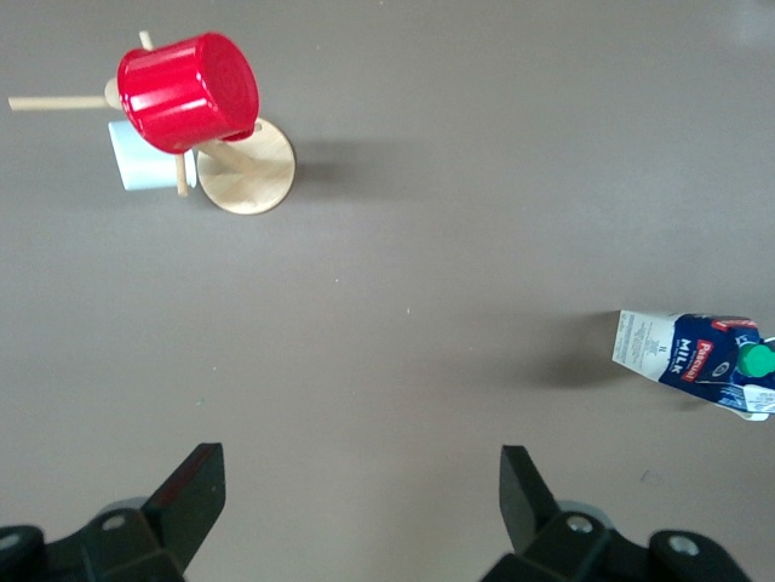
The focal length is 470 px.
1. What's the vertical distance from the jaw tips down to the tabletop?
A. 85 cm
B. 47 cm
B
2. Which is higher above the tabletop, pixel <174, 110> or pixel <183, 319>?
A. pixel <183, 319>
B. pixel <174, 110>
B
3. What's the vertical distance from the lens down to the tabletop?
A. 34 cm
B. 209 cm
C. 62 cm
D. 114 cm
C
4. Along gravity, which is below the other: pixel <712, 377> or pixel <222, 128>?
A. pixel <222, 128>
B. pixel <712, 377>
B
